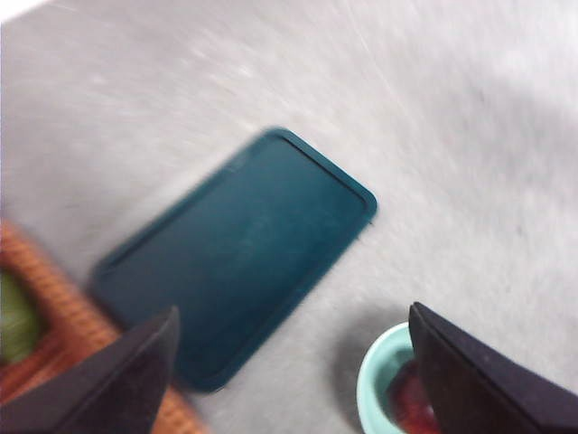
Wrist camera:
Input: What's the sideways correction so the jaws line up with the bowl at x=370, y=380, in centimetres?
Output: 6.5 centimetres right.
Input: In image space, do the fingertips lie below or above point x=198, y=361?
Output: Above.
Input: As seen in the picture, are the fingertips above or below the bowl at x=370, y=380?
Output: Above.
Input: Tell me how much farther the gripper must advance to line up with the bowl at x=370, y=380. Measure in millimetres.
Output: 184 millimetres.
